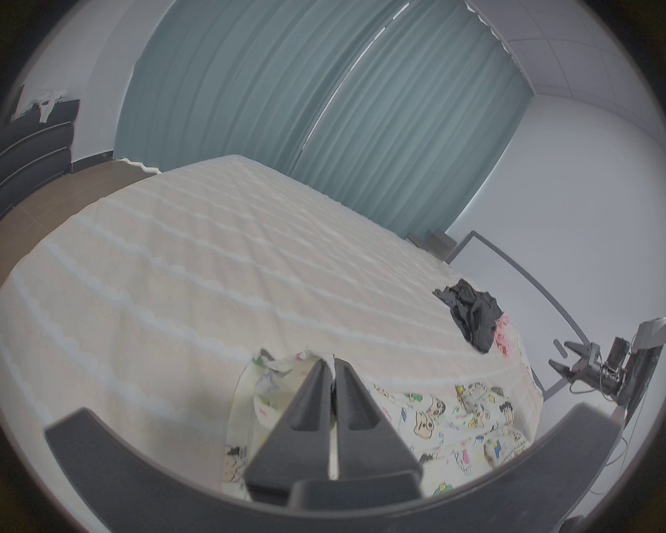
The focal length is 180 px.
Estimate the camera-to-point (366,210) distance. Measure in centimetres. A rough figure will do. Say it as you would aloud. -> One hundred fifty-three centimetres.
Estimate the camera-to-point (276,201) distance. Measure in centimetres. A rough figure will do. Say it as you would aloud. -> Fifty-seven centimetres.
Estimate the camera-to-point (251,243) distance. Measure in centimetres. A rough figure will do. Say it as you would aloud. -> Thirty-three centimetres.
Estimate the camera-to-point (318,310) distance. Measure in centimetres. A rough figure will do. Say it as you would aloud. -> Twenty-nine centimetres.
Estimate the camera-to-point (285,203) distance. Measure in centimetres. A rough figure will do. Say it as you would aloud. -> Fifty-nine centimetres.
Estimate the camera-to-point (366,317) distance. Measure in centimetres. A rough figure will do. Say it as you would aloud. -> Thirty-four centimetres.
